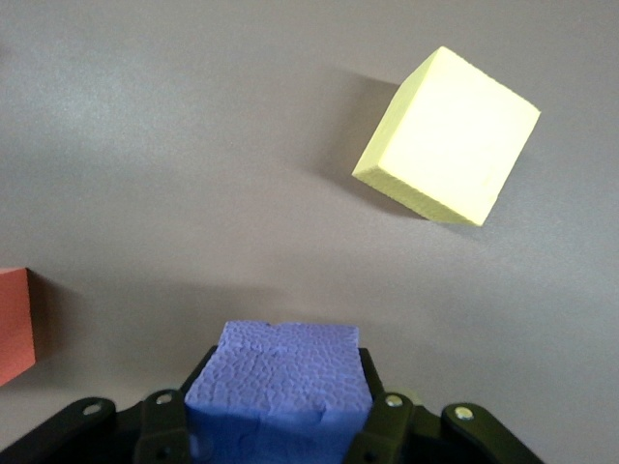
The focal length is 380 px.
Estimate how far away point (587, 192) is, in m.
0.24
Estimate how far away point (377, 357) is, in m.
0.24
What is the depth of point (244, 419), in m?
0.11
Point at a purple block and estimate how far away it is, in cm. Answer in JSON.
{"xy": [280, 395], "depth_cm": 11.2}
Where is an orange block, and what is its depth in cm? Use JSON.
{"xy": [15, 324], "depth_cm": 20.8}
